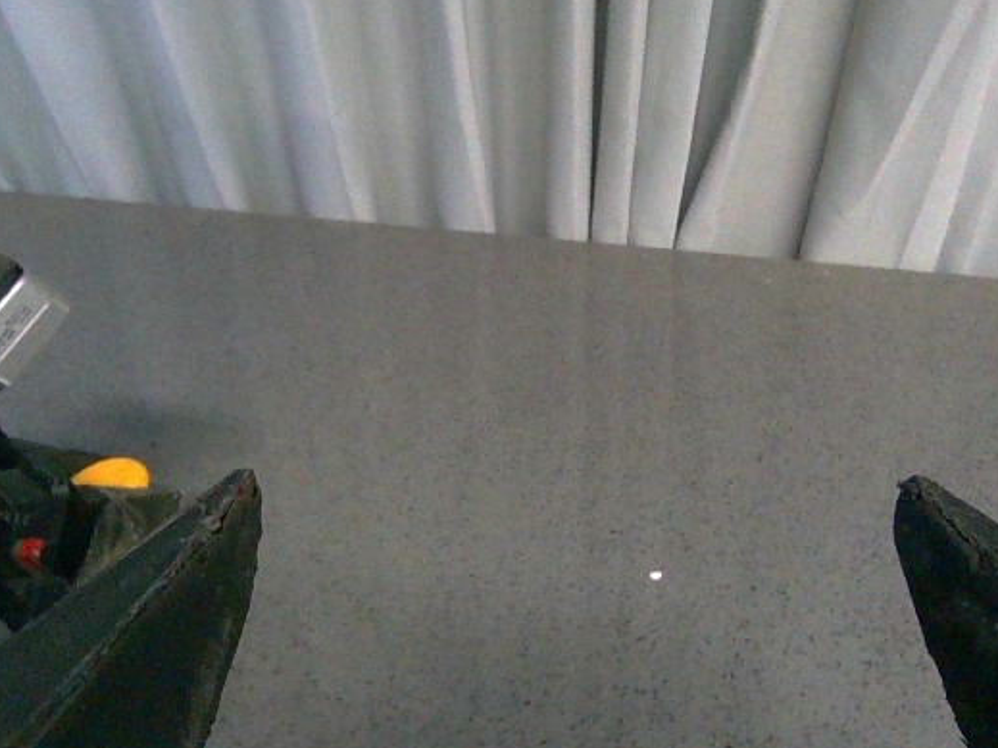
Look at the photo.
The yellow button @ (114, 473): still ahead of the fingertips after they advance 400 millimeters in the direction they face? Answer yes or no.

No.

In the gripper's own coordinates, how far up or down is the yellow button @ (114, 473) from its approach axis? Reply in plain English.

The TCP, moving up or down in the gripper frame to center on the yellow button @ (114, 473), needs to go 150 millimeters down.

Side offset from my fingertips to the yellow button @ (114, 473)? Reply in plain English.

The side offset from the fingertips to the yellow button @ (114, 473) works out to 181 millimeters left.

